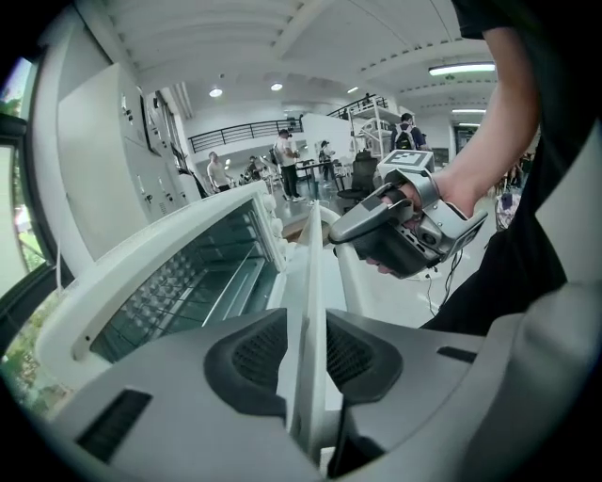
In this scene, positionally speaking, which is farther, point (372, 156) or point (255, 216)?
point (372, 156)

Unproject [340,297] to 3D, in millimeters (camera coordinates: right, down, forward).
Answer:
(97, 143, 320)

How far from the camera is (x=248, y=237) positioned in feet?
1.126

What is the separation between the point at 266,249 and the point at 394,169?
1.030 feet

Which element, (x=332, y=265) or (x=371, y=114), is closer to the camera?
(x=332, y=265)

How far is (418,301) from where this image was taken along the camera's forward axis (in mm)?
848

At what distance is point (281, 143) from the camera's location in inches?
103.87

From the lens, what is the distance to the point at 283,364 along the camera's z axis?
20.9 cm

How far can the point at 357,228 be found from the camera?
0.161m

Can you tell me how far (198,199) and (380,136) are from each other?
2885 millimetres

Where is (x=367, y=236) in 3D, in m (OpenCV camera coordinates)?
(0.086, -0.002, 0.171)

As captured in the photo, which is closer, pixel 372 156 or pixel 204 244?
pixel 204 244

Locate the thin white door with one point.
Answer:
(314,264)

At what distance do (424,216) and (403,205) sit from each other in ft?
0.086

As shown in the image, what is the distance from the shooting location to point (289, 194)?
3.303 meters

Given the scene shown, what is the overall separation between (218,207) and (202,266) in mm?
306

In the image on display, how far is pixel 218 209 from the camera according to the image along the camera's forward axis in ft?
0.583

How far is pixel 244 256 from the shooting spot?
14.54 inches
